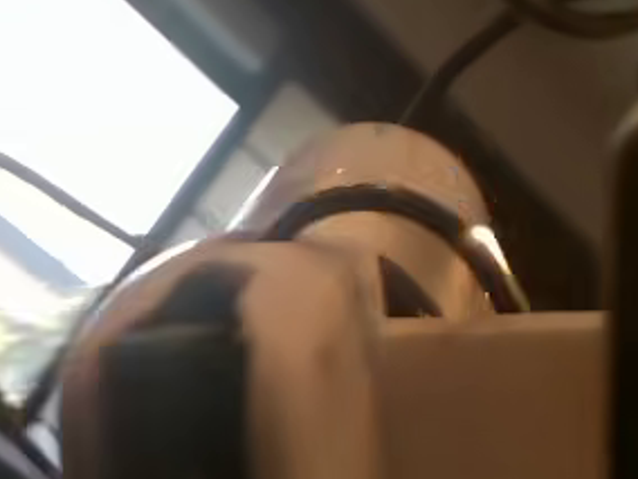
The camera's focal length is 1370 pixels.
the spot at pixel (162, 129) camera depth (feet)	8.9
measured distance the spot at pixel (68, 50) to the spot at pixel (162, 129) (feet)	0.8
depth reading for the spot at pixel (219, 5) (feet)	8.5
depth to the spot at pixel (553, 226) (feet)	9.1
Euclidean distance the spot at pixel (538, 158) to the spot at pixel (553, 226) (feet)	0.5
camera depth of the spot at pixel (538, 158) (feet)	9.0
